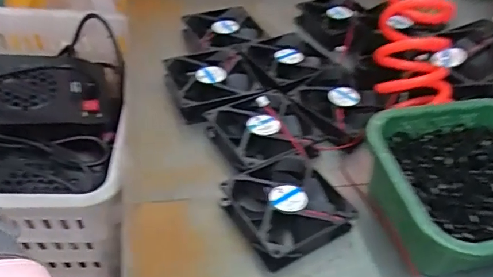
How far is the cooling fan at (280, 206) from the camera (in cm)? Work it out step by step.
Edge pixels: (240, 232), (329, 183)
Physical size ≈ 9.2 cm
Size in pixels = √((329 − 240)² + (232 − 183)²) = 102 px
Focal length ≈ 430 px
Distance = focal length × physical size ÷ size in pixels = 430 × 9.2 ÷ 102 = 38.8 cm
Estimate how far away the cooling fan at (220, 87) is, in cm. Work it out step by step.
Edge pixels: (170, 95), (246, 59)
Physical size ≈ 9.9 cm
Size in pixels = √((246 − 170)² + (95 − 59)²) = 84 px
Distance = focal length × physical size ÷ size in pixels = 430 × 9.9 ÷ 84 = 50.7 cm
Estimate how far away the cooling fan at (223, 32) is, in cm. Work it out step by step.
Edge pixels: (183, 35), (256, 21)
Physical size ≈ 10.0 cm
Size in pixels = √((256 − 183)² + (35 − 21)²) = 74 px
Distance = focal length × physical size ÷ size in pixels = 430 × 10.0 ÷ 74 = 58.1 cm
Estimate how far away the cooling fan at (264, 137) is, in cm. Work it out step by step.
Edge pixels: (213, 142), (308, 119)
Physical size ≈ 10.3 cm
Size in pixels = √((308 − 213)² + (142 − 119)²) = 98 px
Distance = focal length × physical size ÷ size in pixels = 430 × 10.3 ÷ 98 = 45.2 cm
